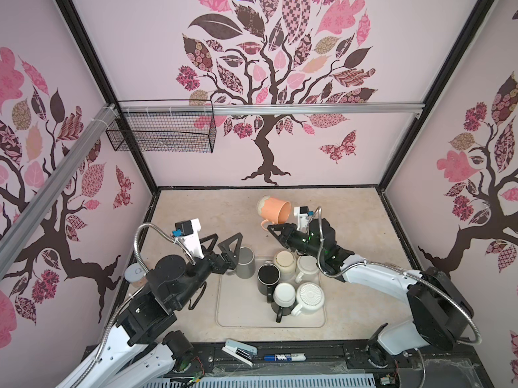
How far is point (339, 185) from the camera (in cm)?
124.0
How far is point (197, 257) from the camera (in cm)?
54.8
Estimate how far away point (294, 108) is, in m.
0.941
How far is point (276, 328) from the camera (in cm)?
80.4
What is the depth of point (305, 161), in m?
1.189
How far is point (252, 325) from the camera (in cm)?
80.7
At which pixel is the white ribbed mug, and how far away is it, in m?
(310, 295), 0.798 m
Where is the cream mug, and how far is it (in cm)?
(286, 260), 87.5 cm
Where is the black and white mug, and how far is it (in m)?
(284, 295), 0.787 m
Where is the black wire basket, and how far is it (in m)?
(154, 127), 0.974 m
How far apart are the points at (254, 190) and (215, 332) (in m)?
0.677
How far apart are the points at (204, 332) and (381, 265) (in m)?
0.601
